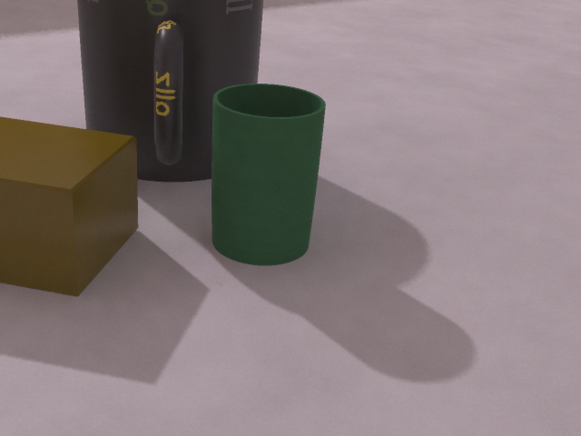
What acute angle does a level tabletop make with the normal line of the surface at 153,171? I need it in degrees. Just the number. 1
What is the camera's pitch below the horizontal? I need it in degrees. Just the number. 26
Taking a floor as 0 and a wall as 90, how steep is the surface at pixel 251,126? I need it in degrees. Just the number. 90
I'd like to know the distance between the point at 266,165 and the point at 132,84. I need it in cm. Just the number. 8
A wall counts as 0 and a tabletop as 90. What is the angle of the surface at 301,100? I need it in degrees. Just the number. 0
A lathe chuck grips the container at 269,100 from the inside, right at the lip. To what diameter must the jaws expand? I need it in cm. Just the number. 3
